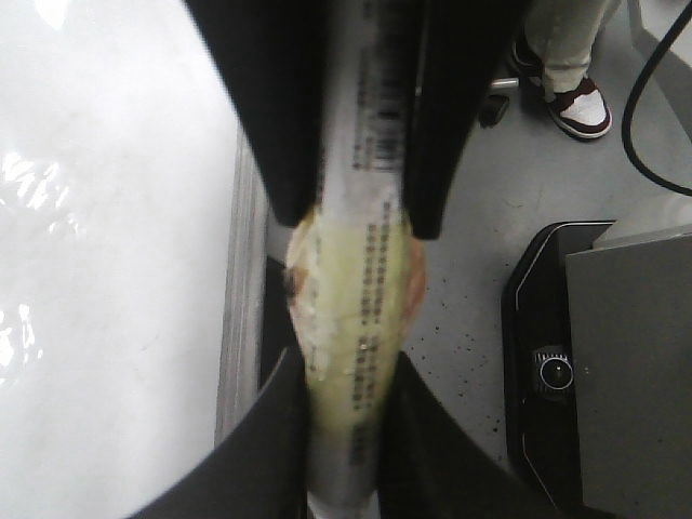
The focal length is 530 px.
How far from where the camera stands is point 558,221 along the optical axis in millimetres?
1058

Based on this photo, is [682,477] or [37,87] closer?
[37,87]

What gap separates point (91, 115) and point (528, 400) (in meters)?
0.81

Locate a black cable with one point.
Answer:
[626,129]

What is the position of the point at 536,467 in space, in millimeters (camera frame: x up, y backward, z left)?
(-356, -835, -295)

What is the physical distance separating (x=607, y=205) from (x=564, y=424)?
1.506ft

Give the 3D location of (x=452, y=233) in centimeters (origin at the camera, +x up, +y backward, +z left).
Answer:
(1.0, -108.6, -21.5)

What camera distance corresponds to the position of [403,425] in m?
0.08

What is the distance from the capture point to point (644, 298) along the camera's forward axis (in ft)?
2.03

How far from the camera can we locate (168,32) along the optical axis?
27.1 cm

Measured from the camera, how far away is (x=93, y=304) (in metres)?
0.23

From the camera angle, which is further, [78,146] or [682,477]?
[682,477]

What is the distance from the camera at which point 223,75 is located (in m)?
0.08

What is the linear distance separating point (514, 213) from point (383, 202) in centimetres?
104.4

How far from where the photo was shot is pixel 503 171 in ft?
3.62

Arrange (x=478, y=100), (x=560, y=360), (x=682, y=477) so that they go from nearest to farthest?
(x=478, y=100)
(x=682, y=477)
(x=560, y=360)

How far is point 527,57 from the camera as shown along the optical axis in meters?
1.07

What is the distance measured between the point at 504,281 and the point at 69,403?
92.4 cm
